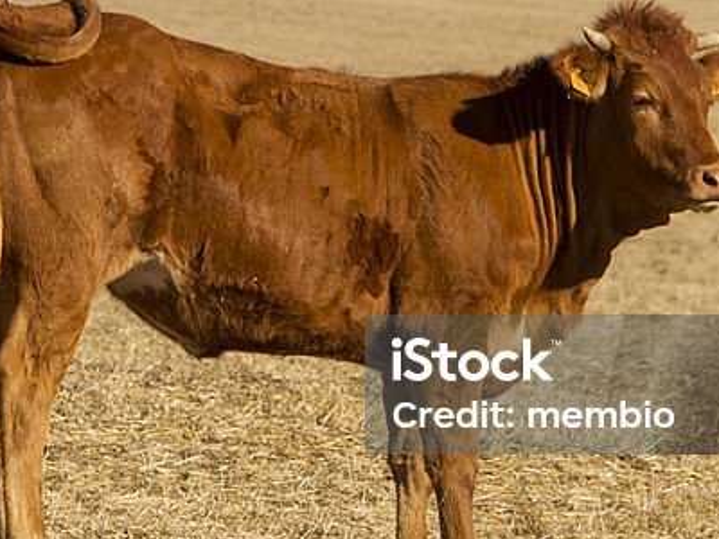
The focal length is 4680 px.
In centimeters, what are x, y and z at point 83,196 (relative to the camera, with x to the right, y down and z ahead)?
(-93, -25, 1578)

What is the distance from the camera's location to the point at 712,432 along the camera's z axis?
23.4 m

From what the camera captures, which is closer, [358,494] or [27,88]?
[27,88]

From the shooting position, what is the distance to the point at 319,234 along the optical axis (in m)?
16.5

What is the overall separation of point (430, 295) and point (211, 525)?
1943mm

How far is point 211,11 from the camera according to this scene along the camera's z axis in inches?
3079

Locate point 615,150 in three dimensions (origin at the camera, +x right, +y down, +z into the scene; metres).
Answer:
(0.94, -0.44, 17.24)

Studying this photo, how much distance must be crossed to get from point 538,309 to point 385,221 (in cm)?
94

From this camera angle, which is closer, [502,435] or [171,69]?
[171,69]

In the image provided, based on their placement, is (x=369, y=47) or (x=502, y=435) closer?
(x=502, y=435)

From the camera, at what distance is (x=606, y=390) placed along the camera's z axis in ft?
79.3

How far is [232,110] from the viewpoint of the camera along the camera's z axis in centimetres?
1657

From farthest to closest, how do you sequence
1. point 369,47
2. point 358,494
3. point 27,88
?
point 369,47, point 358,494, point 27,88

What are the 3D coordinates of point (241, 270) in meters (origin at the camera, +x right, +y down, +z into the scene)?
(-0.41, 0.00, 16.39)

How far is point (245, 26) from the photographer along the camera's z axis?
75.6 meters

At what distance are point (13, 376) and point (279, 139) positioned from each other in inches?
60.5

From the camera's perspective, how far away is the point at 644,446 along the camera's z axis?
2270 centimetres

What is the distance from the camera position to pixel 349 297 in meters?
16.6

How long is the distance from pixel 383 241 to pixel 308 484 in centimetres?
361

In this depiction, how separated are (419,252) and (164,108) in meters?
1.15

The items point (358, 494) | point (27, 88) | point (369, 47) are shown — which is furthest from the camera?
point (369, 47)

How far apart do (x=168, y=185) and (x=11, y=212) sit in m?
0.80

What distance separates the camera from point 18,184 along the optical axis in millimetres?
15606
